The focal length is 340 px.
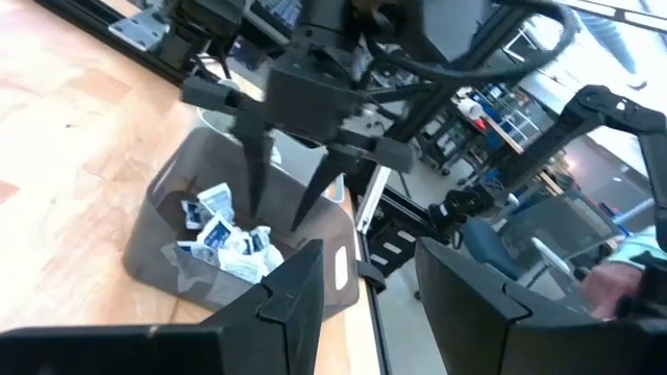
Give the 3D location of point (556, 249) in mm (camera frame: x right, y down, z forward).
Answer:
(1360, 362, 2070)

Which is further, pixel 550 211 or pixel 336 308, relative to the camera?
pixel 550 211

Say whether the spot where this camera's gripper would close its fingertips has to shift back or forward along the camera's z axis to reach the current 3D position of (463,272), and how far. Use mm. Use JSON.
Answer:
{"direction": "back", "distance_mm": 31}

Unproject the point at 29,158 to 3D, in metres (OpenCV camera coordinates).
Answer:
(-0.256, -0.027, 0.279)

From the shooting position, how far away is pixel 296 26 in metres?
0.240

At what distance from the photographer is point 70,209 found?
0.272 meters

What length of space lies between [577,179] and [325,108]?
14.877 ft

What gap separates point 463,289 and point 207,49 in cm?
55.5

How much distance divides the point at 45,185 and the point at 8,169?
0.085 ft

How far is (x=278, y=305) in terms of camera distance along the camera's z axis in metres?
0.065

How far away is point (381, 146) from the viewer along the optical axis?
10.01 inches

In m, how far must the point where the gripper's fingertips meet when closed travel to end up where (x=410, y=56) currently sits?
0.151

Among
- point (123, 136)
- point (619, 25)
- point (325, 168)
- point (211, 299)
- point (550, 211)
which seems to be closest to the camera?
point (325, 168)

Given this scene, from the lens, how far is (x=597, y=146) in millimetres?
3866

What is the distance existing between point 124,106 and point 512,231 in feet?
8.229

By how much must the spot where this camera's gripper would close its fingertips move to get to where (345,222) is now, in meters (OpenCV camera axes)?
(0.001, 0.018, 0.286)

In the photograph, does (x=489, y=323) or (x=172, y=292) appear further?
(x=172, y=292)

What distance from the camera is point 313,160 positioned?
497mm

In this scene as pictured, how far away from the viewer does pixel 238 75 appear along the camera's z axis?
651 mm

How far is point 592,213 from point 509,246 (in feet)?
1.772

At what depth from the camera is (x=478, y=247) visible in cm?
201.6

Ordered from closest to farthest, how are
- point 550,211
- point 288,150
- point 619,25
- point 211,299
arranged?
point 211,299 < point 288,150 < point 550,211 < point 619,25

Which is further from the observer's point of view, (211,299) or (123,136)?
(123,136)

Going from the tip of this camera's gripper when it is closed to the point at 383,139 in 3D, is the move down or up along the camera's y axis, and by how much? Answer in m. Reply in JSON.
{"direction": "up", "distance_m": 0.059}

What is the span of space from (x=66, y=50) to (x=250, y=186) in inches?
12.85

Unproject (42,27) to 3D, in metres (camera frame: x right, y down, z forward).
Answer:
(-0.351, -0.195, 0.398)

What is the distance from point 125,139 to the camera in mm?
364
